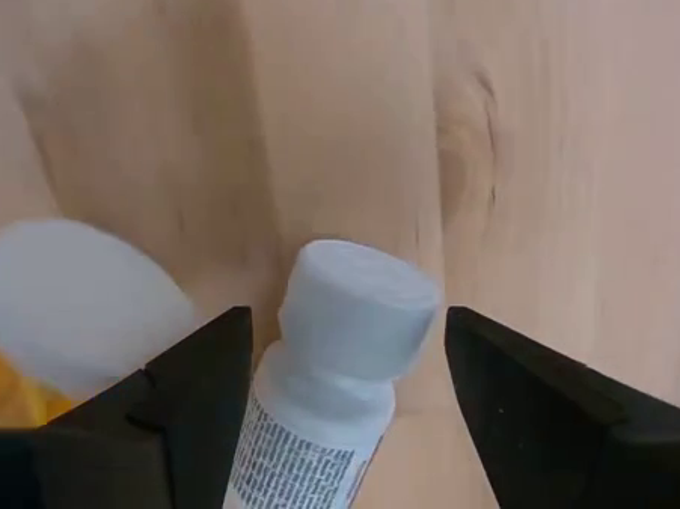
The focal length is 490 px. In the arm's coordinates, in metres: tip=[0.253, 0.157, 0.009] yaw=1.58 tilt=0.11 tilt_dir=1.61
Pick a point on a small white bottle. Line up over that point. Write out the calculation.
Small white bottle: at (335, 350)
Going straight down, the gripper lands at: (355, 322)
Error right in the image: about -0.006 m
Error up in the image: about 0.000 m
Image right, in the arm's axes = (cos(yaw), sin(yaw)) = (cos(1.58), sin(1.58)) = (-0.009, 1.000)
Image up, in the arm's axes = (-sin(yaw), cos(yaw)) = (-1.000, -0.009)
Move = error right * image right + error up * image up = -0.006 * (-0.009, 1.000) + 0.000 * (-1.000, -0.009) = (0.000, -0.006) m
Target = tip + move = (0.253, 0.157) + (0.000, -0.006) = (0.253, 0.151) m
Distance to move = sqrt(0.000^2 + (-0.006)^2) = 0.006 m
Already lined up (within 0.02 m)? 0.006 < 0.02, so yes
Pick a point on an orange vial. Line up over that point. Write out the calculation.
Orange vial: at (56, 329)
Going straight down, the gripper lands at: (355, 322)
Error right in the image: about -0.059 m
Error up in the image: about 0.008 m
Image right, in the arm's axes = (cos(yaw), sin(yaw)) = (cos(1.58), sin(1.58)) = (-0.009, 1.000)
Image up, in the arm's axes = (-sin(yaw), cos(yaw)) = (-1.000, -0.009)
Move = error right * image right + error up * image up = -0.059 * (-0.009, 1.000) + 0.008 * (-1.000, -0.009) = (-0.007, -0.059) m
Target = tip + move = (0.253, 0.157) + (-0.007, -0.059) = (0.246, 0.098) m
Distance to move = sqrt((-0.007)^2 + (-0.059)^2) = 0.059 m
Already lined up (within 0.02 m)? 0.059 >= 0.02, so no
